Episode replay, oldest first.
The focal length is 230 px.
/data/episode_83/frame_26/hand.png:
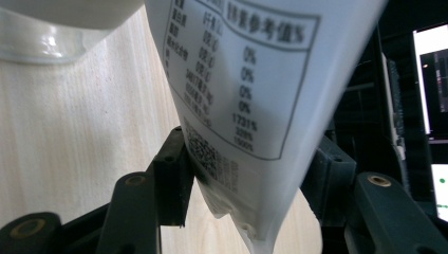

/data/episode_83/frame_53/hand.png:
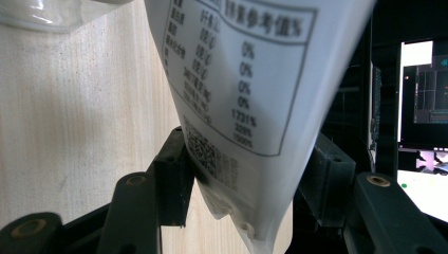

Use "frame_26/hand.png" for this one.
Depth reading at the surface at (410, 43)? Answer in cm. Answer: 100.0 cm
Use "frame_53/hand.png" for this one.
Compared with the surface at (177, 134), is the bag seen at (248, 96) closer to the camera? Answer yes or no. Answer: Yes
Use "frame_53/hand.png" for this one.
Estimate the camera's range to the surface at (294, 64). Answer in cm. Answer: 4.4 cm
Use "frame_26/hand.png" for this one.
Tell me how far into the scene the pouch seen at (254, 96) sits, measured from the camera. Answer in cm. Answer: 4.8 cm
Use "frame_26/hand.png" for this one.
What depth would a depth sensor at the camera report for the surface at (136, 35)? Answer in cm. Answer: 20.8 cm
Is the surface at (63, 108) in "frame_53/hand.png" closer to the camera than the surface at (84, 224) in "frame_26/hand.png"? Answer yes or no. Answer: No
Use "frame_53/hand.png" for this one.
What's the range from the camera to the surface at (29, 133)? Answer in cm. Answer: 13.6 cm
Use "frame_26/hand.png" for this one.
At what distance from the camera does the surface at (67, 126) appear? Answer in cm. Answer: 15.8 cm
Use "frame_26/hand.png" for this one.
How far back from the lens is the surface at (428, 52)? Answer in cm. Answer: 97.6 cm
